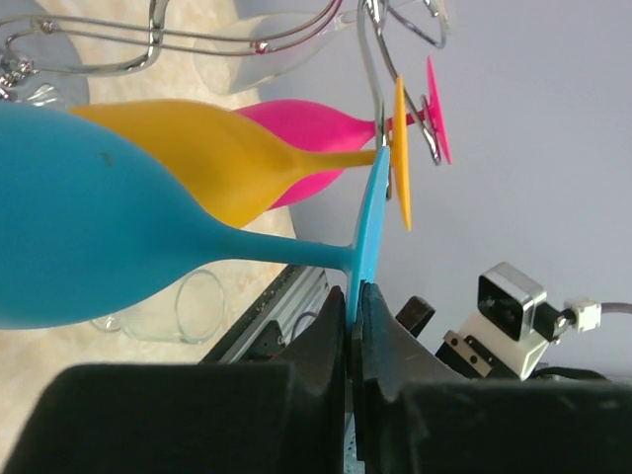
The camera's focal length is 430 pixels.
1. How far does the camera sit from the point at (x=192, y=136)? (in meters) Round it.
about 0.20 m
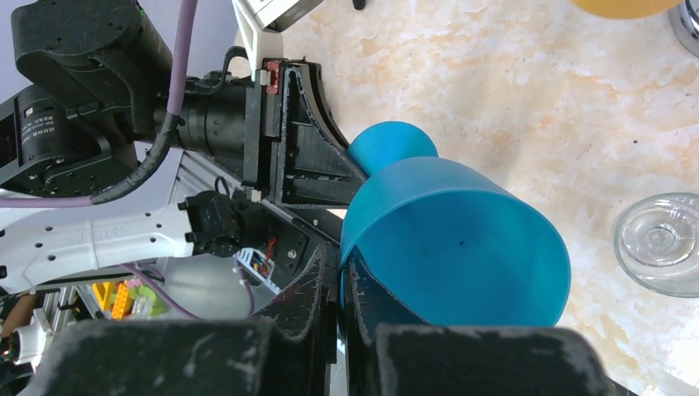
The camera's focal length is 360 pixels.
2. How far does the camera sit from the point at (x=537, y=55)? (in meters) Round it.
about 0.38 m
